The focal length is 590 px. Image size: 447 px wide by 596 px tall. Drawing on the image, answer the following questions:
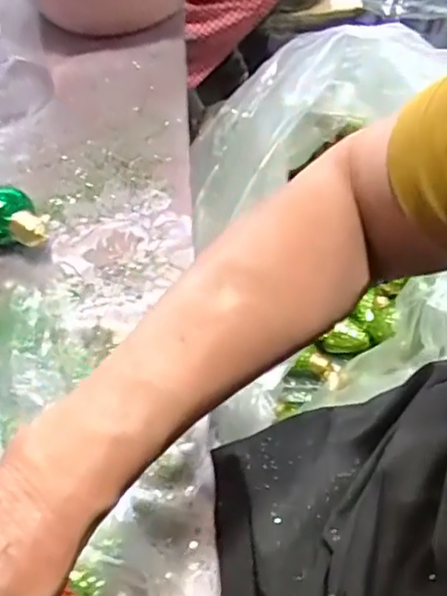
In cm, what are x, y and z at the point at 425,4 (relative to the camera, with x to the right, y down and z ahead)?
(46.3, -67.3, 137.2)

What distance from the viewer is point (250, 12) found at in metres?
1.040

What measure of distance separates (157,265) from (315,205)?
0.902 ft

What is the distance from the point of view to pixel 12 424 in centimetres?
44.5

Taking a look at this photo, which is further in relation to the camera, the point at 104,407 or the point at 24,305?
the point at 24,305

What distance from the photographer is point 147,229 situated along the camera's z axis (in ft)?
1.840

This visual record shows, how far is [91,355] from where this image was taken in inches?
19.25

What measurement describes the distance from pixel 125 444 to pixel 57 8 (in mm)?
675

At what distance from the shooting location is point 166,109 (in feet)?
2.168

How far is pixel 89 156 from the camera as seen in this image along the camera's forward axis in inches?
24.37

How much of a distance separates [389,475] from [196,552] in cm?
16.2

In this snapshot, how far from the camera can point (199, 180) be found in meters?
0.699

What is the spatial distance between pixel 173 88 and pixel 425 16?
94.4cm

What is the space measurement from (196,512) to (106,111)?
443 millimetres

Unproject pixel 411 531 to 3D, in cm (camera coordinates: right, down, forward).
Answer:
(8.0, 9.9, 25.0)

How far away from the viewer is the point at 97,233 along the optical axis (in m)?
0.558

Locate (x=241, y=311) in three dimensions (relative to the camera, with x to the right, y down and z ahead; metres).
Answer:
(0.008, 0.006, 0.262)

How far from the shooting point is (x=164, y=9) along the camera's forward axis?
0.760m

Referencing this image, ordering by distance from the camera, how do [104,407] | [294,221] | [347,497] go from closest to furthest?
[104,407] < [294,221] < [347,497]

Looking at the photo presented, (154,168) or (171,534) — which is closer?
(171,534)

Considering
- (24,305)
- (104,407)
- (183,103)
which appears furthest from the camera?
(183,103)

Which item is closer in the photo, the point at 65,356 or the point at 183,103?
the point at 65,356

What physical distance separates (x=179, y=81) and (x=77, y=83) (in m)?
0.116
